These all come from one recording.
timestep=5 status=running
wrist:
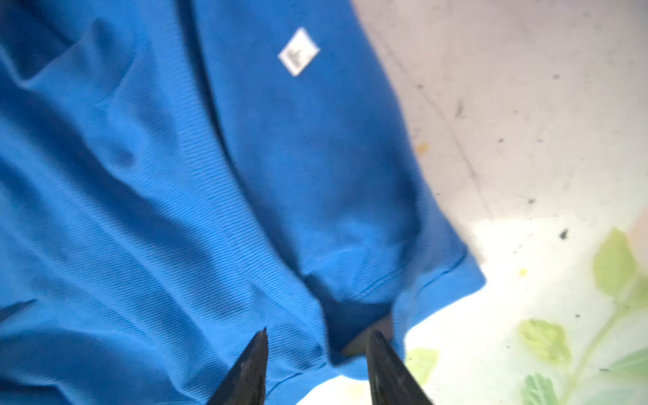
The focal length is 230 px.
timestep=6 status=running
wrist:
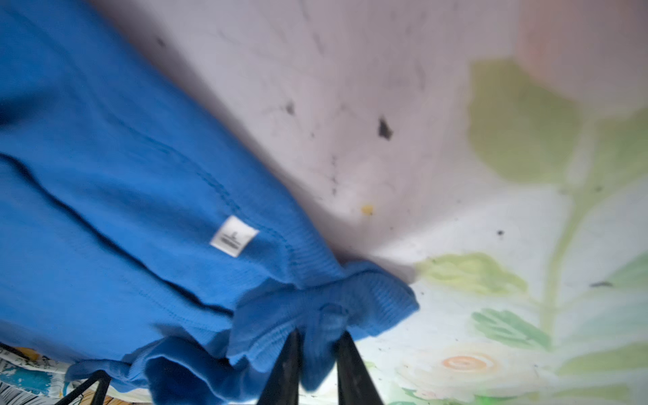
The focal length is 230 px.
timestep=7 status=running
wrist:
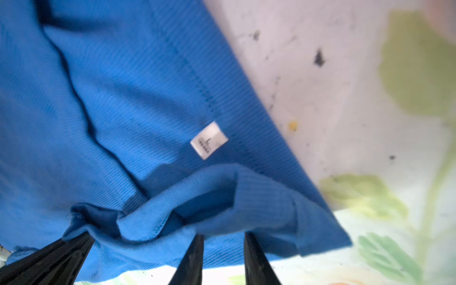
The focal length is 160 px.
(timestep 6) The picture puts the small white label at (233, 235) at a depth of 9.1 cm.
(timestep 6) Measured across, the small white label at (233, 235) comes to 1.2 cm.
